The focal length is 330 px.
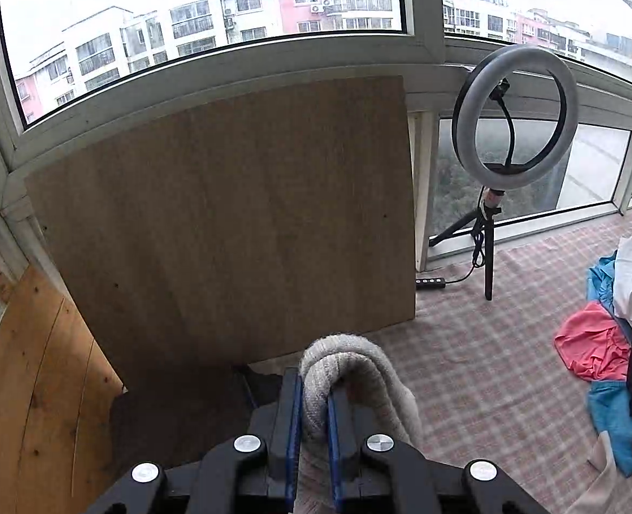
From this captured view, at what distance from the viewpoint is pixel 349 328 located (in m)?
0.560

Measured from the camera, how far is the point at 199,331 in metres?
0.488

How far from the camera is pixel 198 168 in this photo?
15.36 inches

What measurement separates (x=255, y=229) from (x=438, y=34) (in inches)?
15.54

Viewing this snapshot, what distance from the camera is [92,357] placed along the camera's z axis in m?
0.460

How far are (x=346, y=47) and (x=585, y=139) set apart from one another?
79.2 cm

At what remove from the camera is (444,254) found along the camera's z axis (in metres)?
0.684

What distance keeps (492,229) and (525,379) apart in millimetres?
268

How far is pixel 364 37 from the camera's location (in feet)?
1.225

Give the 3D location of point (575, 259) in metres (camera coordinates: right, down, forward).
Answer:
(0.633, -0.011, 0.633)

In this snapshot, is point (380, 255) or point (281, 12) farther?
point (380, 255)

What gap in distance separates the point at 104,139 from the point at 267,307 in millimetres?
340

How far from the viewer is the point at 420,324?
0.547 m

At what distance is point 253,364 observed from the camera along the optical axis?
1.751 ft

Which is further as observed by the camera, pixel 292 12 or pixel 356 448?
pixel 292 12

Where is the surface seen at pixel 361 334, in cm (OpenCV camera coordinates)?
(7.7, 13.0, 54.5)

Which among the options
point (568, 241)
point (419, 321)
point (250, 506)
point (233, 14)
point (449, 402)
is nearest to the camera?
point (250, 506)

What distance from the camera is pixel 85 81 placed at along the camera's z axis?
0.333 metres

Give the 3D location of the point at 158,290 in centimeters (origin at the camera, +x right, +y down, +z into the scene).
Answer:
(-22.8, 4.4, 44.3)

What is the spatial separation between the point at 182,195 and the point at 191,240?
0.063 meters

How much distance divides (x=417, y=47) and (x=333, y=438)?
491mm

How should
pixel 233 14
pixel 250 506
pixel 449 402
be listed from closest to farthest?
pixel 250 506
pixel 233 14
pixel 449 402
